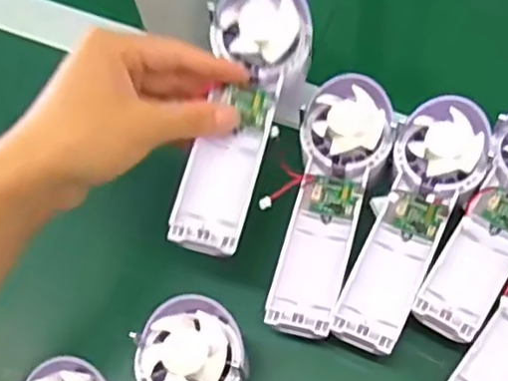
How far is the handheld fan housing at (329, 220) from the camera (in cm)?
43.5
